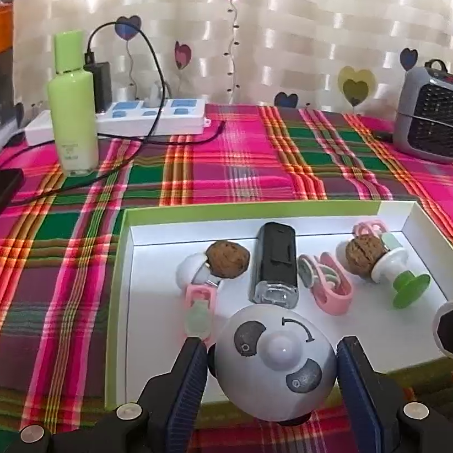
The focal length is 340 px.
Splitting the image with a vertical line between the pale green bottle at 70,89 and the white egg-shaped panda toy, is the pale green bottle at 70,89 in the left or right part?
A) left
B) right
A)
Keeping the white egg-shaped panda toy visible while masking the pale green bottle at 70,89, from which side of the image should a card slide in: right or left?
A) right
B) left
B)
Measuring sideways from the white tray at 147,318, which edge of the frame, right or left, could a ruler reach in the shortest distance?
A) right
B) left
B)
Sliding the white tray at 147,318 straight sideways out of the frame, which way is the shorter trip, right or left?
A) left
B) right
A)
